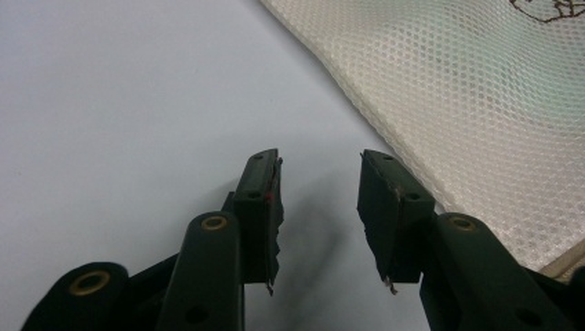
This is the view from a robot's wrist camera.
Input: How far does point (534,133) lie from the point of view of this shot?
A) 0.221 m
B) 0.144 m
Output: B) 0.144 m
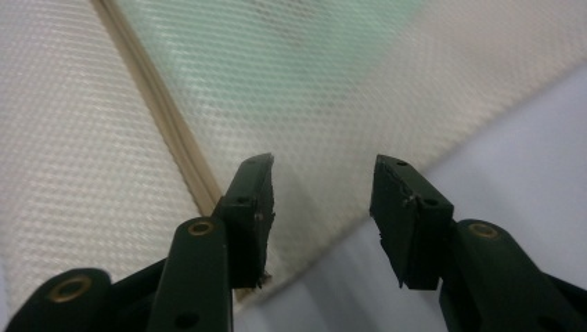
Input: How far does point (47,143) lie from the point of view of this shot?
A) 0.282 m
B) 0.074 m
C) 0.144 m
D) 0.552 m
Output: C) 0.144 m
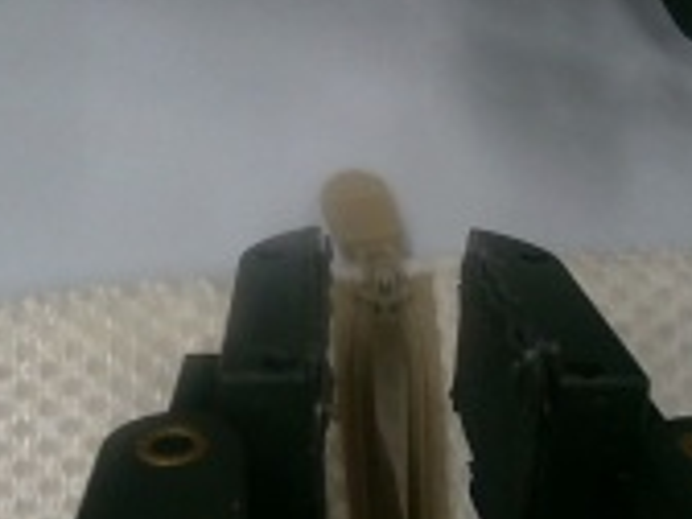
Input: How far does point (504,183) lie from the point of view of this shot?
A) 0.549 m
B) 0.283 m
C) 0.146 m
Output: C) 0.146 m
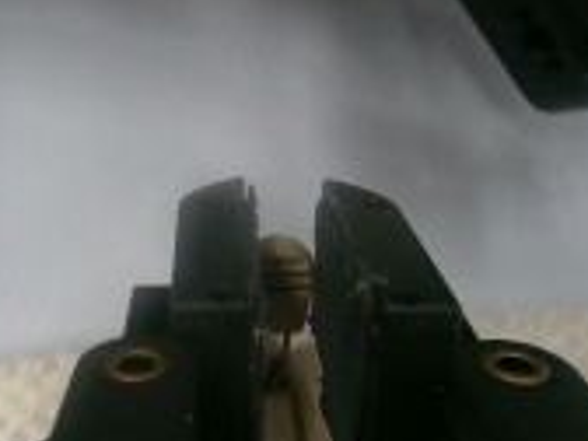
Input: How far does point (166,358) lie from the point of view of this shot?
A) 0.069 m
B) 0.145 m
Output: A) 0.069 m
